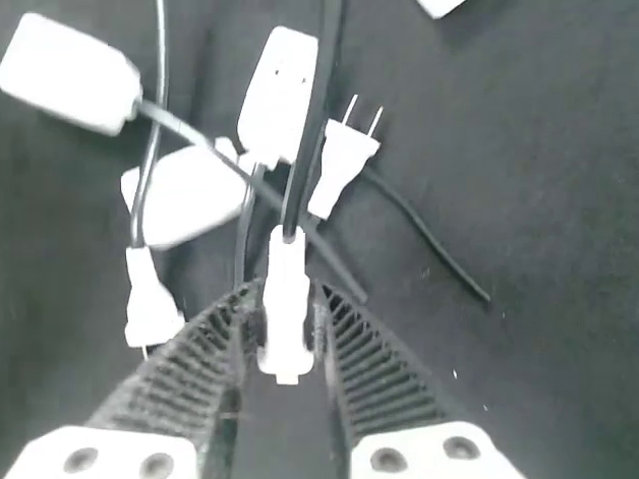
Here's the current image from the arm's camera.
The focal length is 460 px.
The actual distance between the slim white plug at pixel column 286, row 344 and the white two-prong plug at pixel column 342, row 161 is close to 8.9 centimeters.
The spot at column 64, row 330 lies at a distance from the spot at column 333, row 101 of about 15.3 centimeters.
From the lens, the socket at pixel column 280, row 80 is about 18.7 centimeters away.
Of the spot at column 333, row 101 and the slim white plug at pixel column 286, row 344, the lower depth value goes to the slim white plug at pixel column 286, row 344.
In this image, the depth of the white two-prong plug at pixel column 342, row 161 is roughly 19.0 centimeters.
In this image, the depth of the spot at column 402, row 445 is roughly 7.6 centimeters.
